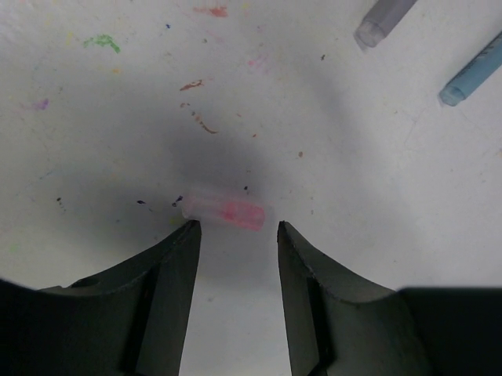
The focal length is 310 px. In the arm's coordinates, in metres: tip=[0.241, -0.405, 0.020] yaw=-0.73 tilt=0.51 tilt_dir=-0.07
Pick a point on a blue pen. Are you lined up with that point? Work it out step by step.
Blue pen: at (487, 62)
Spot straight below the gripper: (231, 216)
Offset right in the picture: about 0.137 m
Offset up in the picture: about 0.067 m
Picture right, in the arm's axes = (cos(yaw), sin(yaw)) = (cos(-0.73), sin(-0.73)) = (0.745, -0.667)
Picture up, in the arm's axes = (-sin(yaw), cos(yaw)) = (0.667, 0.745)
Move = offset right * picture right + offset up * picture up = 0.137 * (0.745, -0.667) + 0.067 * (0.667, 0.745) = (0.147, -0.041) m
Goal = tip + move = (0.241, -0.405) + (0.147, -0.041) = (0.388, -0.446) m
Distance to move = sqrt(0.147^2 + (-0.041)^2) = 0.153 m
Lined up (within 0.02 m)? 0.153 >= 0.02, so no
